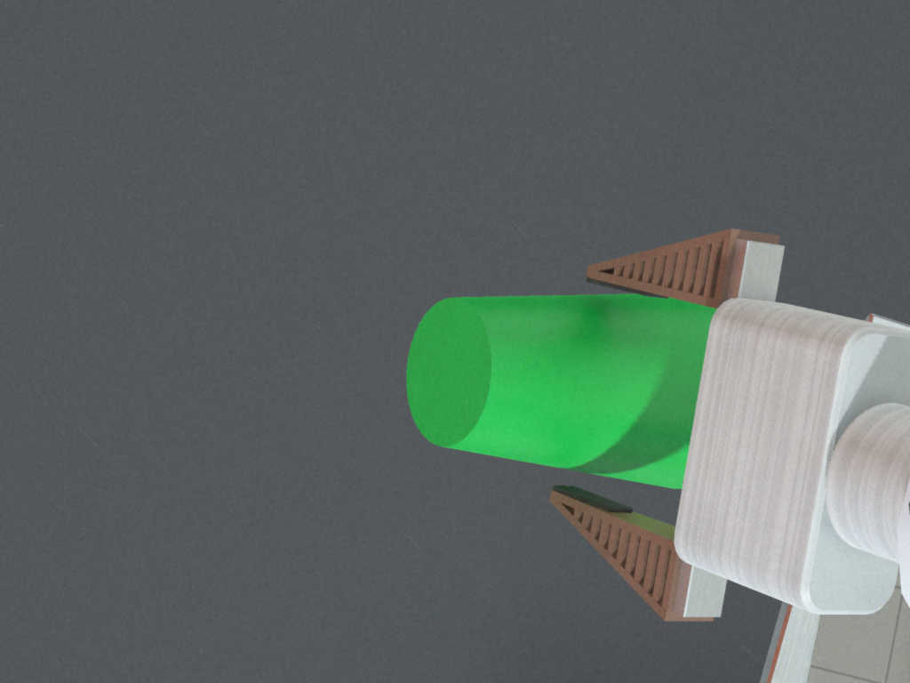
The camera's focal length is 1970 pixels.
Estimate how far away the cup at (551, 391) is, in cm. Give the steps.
Actual span ≈ 6.0 cm
Endpoints: (538, 464), (569, 295)
Span in the image = √((569 − 538)² + (464 − 295)²) = 172 px
Depth = focal length × actual span / span in the image = 1970 × 6.0 / 172 = 68.7 cm
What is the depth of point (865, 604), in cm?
58.5
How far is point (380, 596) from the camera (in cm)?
165.9
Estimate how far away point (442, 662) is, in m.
1.65
